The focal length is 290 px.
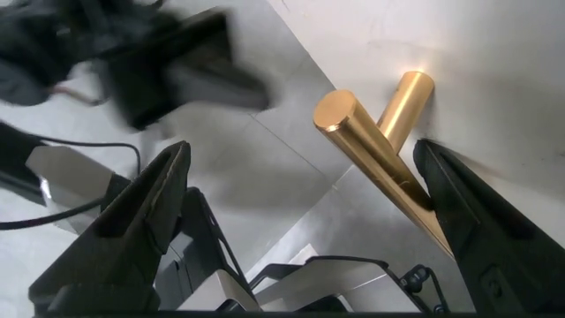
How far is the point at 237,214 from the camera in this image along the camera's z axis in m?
0.801

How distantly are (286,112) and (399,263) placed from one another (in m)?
0.467

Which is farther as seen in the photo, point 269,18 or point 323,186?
point 323,186

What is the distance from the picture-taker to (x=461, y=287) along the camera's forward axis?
0.617 meters

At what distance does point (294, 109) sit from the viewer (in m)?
0.646

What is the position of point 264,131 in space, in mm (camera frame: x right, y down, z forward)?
(-43, -62, 657)

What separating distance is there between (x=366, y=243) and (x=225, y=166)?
44.3 centimetres

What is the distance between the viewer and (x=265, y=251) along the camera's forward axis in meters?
0.963

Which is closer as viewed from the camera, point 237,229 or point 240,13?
point 240,13

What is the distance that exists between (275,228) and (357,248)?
0.832 ft

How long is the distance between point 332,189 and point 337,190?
1.9 centimetres

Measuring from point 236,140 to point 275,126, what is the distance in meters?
0.095

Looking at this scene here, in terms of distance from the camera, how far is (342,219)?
0.885 m

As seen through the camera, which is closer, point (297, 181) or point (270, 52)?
point (270, 52)

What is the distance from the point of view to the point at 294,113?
25.70 inches

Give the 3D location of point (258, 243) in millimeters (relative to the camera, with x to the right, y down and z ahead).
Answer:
(-81, 272, 920)

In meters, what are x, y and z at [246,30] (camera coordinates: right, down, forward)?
(-0.066, -0.229, 0.512)

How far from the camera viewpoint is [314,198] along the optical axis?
34.31 inches

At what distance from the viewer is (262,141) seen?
26.52 inches

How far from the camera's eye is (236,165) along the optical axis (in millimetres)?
694

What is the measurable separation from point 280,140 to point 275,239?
40.2 cm
